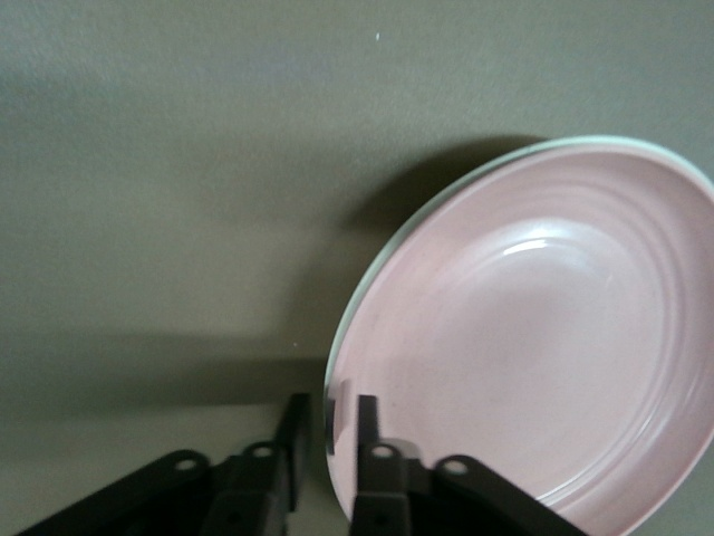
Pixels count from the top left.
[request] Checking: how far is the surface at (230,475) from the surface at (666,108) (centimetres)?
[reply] around 21.3 cm
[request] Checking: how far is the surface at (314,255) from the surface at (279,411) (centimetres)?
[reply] around 7.0 cm
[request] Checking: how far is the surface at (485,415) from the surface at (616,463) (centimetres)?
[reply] around 8.6 cm
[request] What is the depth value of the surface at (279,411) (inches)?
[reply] around 7.2 in
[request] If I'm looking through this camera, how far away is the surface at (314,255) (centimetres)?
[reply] around 16.4 cm
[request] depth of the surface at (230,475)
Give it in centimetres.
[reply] around 11.0 cm
